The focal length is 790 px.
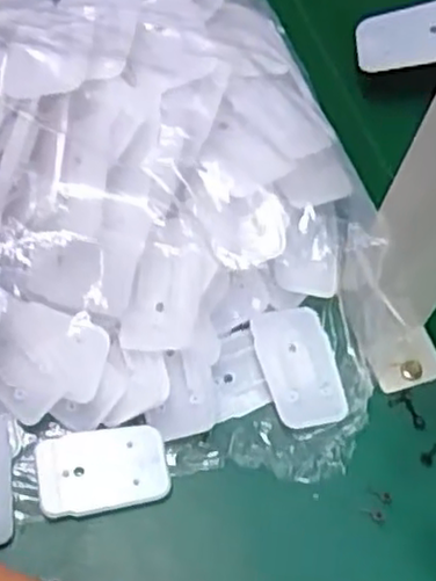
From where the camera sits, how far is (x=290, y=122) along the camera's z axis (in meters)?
0.45

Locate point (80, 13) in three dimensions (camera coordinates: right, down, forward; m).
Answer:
(-0.075, -0.144, 0.451)

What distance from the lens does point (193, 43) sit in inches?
17.71

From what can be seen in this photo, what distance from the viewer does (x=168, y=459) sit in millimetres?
407

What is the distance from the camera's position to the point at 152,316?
1.375 ft

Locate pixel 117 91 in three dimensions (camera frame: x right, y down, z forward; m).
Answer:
(-0.054, -0.103, 0.440)

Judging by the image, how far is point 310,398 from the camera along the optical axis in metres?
0.43

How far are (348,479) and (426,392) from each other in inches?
2.82

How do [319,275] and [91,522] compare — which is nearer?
[91,522]

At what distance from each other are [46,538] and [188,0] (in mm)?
310

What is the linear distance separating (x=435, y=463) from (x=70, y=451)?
0.653 feet

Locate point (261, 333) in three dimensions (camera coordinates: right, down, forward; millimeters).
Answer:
(24, 25, 447)

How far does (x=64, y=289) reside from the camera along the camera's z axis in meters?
0.42

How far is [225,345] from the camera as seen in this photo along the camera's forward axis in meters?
0.45

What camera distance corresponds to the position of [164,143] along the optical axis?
16.44 inches

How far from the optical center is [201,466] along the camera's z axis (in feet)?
1.36

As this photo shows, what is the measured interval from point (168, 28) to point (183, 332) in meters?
0.17

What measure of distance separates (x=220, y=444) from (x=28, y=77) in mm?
212

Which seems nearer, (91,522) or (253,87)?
(91,522)

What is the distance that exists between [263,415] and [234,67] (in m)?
0.19
